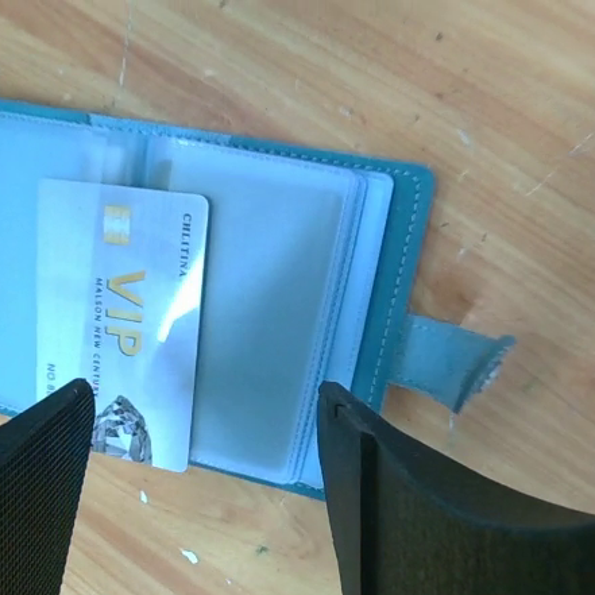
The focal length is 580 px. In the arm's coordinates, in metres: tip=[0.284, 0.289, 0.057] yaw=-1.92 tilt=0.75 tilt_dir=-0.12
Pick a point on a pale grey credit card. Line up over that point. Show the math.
Pale grey credit card: at (120, 232)
Spot straight below the gripper: (227, 372)
Gap right in the picture ≈ -0.031 m
Gap up in the picture ≈ 0.042 m
Picture right, in the arm's axes = (cos(yaw), sin(yaw)) = (cos(-1.92), sin(-1.92)) = (-0.342, -0.940)
Picture up, in the arm's axes = (-sin(yaw), cos(yaw)) = (0.940, -0.342)
Move = gap right × picture right + gap up × picture up = -0.031 × (-0.342, -0.940) + 0.042 × (0.940, -0.342) = (0.050, 0.015) m
Target = tip + move = (0.284, 0.289) + (0.050, 0.015) = (0.334, 0.304) m
Distance to move = √(0.050² + 0.015²) = 0.052 m
Lined up before moving (within 0.02 m)? 0.052 ≥ 0.02, so no
